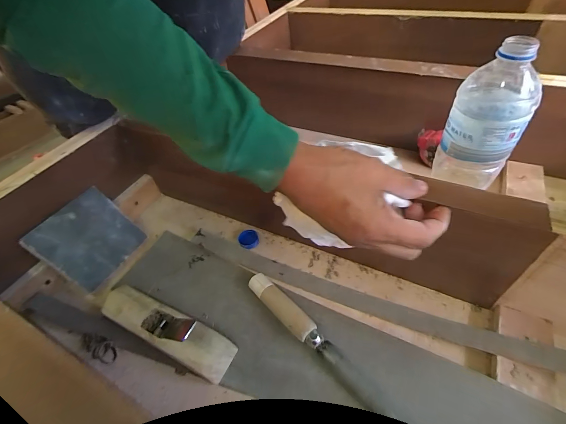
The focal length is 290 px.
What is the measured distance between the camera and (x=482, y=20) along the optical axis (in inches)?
25.28

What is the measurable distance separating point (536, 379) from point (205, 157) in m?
0.390

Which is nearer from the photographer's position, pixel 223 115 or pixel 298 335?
pixel 223 115

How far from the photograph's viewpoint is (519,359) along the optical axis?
0.995 feet

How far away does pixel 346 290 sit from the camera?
0.396 metres

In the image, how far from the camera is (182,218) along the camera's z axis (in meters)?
0.503

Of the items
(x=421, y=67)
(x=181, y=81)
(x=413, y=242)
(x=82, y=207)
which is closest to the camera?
(x=181, y=81)

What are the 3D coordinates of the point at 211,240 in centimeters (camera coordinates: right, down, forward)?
(-11.1, 4.4, 45.3)

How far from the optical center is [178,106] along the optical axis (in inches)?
9.74

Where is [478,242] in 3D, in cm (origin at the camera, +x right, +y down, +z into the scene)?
(22.0, 3.4, 32.9)

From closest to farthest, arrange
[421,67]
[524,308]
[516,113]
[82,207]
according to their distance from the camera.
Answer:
1. [516,113]
2. [524,308]
3. [82,207]
4. [421,67]

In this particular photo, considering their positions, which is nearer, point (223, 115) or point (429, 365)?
point (223, 115)

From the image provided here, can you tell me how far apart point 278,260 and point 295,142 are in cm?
22.5

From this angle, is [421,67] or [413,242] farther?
[421,67]

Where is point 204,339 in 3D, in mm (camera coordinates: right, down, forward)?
(-89, 145, 333)

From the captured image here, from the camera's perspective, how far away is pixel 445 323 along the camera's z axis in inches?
13.85

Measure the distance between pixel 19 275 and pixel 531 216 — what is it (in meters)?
0.615

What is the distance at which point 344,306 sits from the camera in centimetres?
38.1

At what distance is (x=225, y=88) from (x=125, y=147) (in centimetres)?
31.2

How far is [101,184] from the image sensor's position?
0.468 meters

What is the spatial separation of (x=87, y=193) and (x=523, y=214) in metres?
0.532

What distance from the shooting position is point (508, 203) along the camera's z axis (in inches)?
11.08

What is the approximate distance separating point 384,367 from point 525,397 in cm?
13.0
